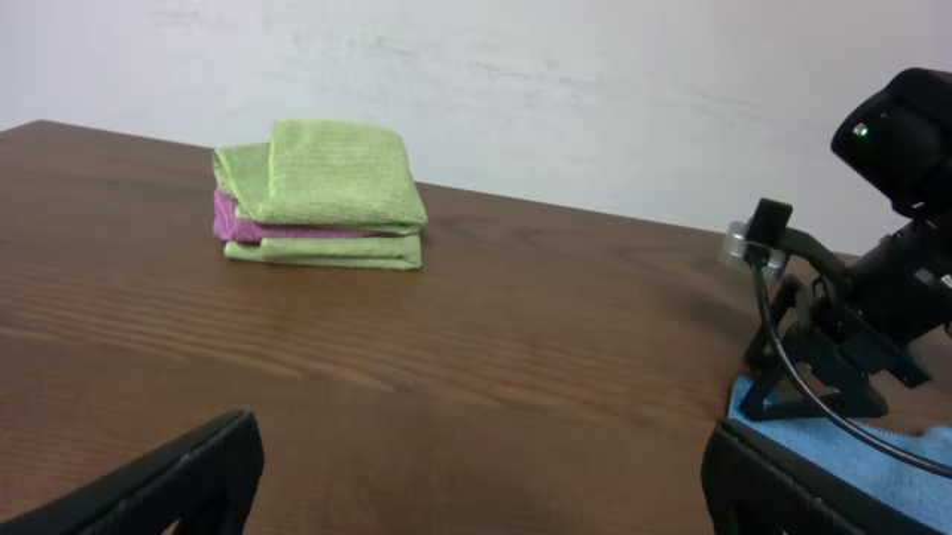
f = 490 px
I need the approach-axis distance from the fingertips to the ribbed blue cloth at column 914, row 491. Use inches. Answer: 5.9
To line the hand up with the ribbed blue cloth at column 914, row 491, how far left or right, and how far up or down? Use inches. Count left and down as positive. Answer: [-11.4, +7.9]
